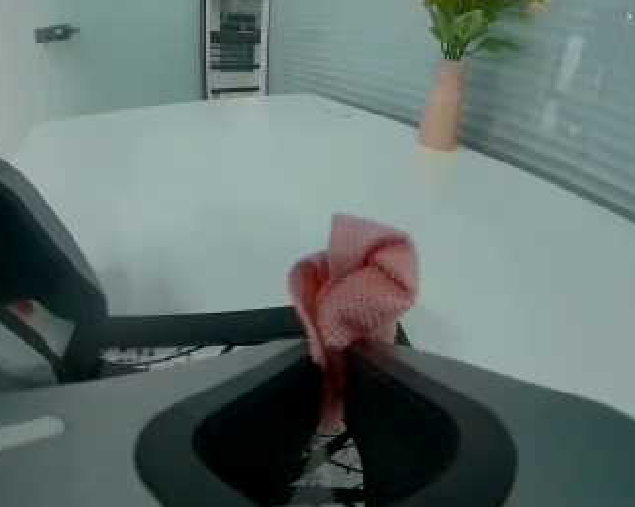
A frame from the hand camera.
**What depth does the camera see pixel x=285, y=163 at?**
Roughly 31.0 centimeters

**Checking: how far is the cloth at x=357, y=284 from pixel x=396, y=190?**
Roughly 19.3 centimeters

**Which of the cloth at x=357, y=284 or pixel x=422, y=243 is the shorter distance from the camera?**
The cloth at x=357, y=284

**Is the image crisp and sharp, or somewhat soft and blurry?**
Somewhat soft and blurry

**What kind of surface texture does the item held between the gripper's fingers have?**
A bumpy, waffle-like weave

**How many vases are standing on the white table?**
There is one vase on the table.

